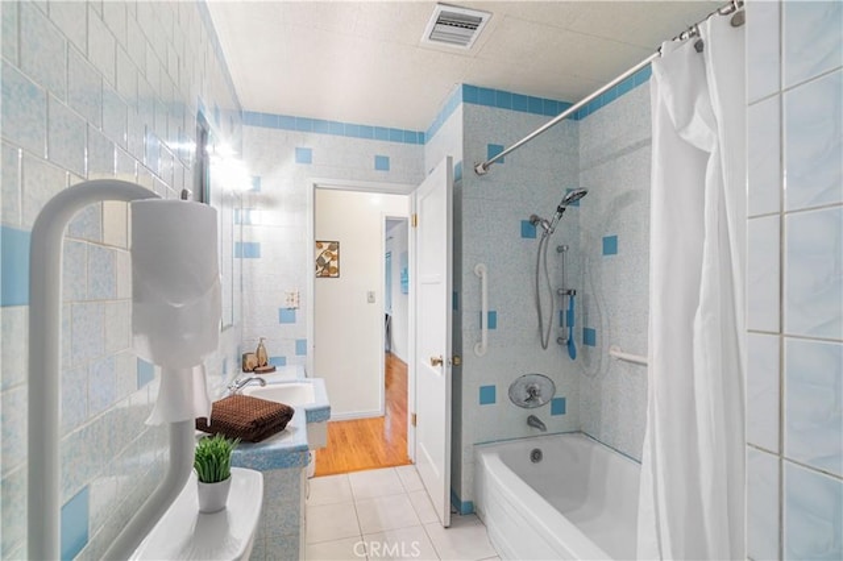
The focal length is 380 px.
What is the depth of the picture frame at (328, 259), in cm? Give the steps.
Endpoints: (327, 240), (327, 278)
Actual size ≈ 35.1 cm
Size in pixels = 278 - 240 = 38 px
Depth = focal length · actual size / size in pixels = 380 · 35.1 / 38 = 351.0 cm
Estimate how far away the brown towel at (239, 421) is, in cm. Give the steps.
Endpoints: (195, 426), (294, 410)
Actual size ≈ 33.4 cm
Size in pixels = √((294 - 195)² + (426 - 410)²) = 100 px
Depth = focal length · actual size / size in pixels = 380 · 33.4 / 100 = 126.9 cm
